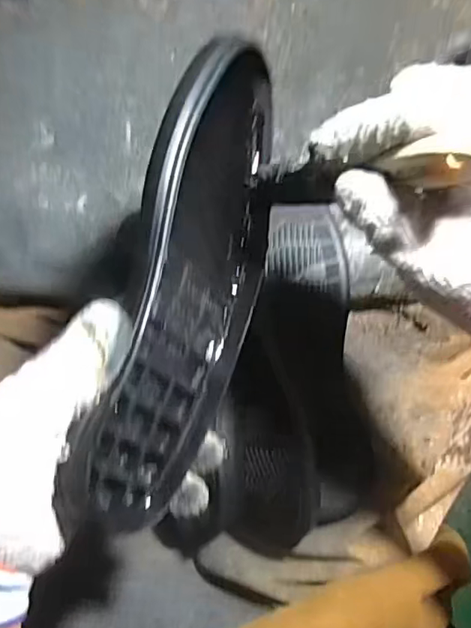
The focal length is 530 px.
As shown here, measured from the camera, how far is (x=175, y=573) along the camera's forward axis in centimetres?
43.9

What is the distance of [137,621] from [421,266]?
0.355 m

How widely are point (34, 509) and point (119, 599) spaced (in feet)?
0.777

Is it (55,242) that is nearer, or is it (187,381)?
(187,381)

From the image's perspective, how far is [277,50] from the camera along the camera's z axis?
54.2 centimetres

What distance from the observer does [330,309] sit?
442 mm

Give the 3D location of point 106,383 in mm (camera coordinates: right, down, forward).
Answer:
(-57, 32, 234)

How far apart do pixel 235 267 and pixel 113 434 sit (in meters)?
0.128

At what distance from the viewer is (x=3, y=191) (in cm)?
47.7

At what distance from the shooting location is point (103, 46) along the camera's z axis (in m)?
0.540

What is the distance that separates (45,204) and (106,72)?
13.9 centimetres

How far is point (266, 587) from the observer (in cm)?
39.6

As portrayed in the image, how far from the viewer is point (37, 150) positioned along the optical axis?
495mm

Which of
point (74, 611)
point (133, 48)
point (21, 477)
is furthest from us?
point (133, 48)

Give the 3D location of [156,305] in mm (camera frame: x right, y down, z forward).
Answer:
(-40, -2, 276)

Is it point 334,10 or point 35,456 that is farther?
point 334,10

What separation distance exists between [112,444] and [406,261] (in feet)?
0.536

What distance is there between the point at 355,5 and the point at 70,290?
375mm

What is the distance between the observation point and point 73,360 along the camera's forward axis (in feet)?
0.761

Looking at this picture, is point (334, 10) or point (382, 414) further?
point (334, 10)

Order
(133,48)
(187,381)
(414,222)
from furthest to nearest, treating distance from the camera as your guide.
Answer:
(133,48) > (187,381) > (414,222)

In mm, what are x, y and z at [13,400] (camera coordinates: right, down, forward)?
(-95, 38, 222)

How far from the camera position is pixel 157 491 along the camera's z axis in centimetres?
27.5
